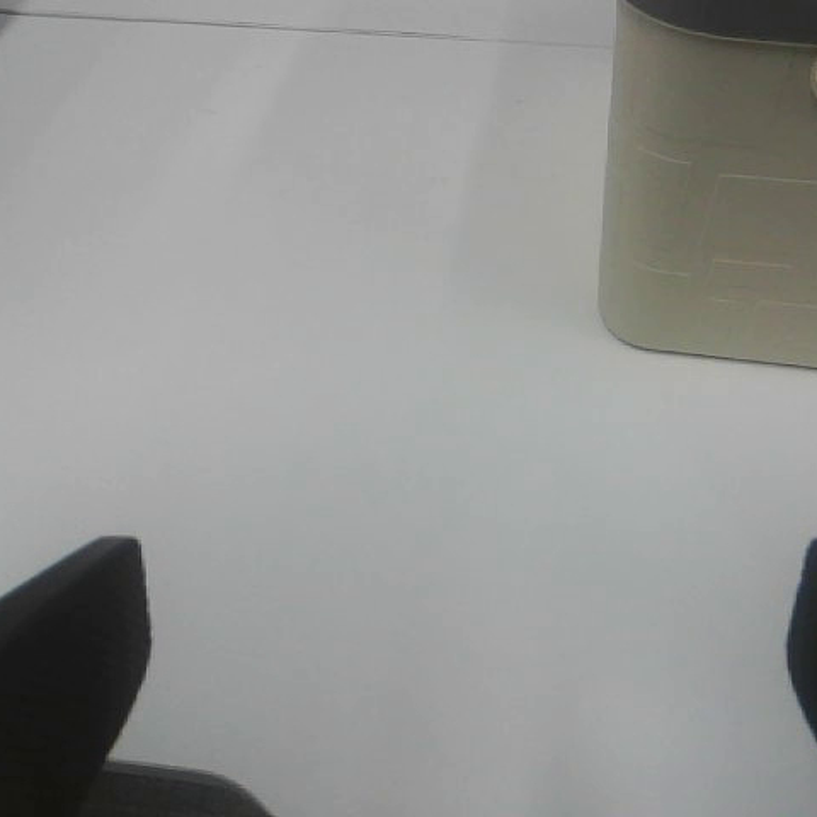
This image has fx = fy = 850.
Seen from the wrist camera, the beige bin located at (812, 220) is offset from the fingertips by 156 millimetres to the right.
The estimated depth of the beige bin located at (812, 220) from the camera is 376 millimetres.
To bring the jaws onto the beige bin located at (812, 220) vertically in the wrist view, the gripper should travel 3 millimetres up.
